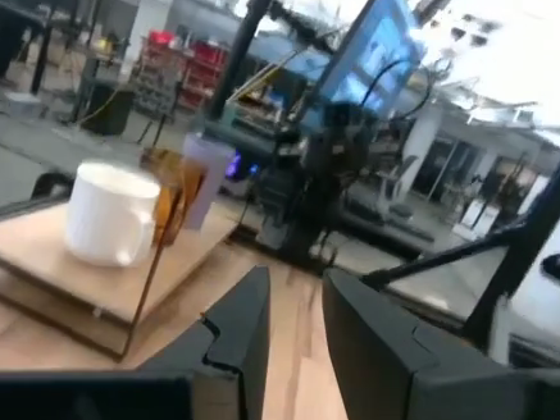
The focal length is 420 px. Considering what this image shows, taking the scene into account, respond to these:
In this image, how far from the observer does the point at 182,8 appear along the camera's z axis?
4.06 meters

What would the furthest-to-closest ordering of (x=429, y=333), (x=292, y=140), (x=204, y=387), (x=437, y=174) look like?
(x=437, y=174)
(x=292, y=140)
(x=429, y=333)
(x=204, y=387)

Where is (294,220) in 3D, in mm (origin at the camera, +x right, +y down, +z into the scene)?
(26, 21, 787)

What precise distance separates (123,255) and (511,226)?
2.363ft

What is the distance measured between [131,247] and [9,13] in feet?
14.85

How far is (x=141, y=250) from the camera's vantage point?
0.45m

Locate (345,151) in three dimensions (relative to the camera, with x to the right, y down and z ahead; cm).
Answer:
(9.3, -8.4, 60.3)

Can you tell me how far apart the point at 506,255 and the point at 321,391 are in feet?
1.76

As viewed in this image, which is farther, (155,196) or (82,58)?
(82,58)

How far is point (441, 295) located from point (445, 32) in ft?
12.63

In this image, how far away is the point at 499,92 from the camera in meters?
4.04

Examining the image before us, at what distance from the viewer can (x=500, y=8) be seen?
3889 millimetres

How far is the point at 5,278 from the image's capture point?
1.364ft

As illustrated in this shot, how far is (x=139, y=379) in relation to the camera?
34mm

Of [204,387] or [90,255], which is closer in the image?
[204,387]

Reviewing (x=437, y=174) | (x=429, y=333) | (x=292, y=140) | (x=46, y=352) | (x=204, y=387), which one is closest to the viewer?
(x=204, y=387)

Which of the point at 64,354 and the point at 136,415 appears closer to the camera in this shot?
the point at 136,415

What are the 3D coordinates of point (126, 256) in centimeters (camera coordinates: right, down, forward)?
(-16.4, 5.0, 43.4)

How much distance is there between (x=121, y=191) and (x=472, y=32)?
174.22 inches

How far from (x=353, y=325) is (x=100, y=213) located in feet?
1.26

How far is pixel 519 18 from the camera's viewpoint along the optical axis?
3.87 m

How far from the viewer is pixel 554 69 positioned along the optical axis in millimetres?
3886

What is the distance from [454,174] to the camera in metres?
3.96
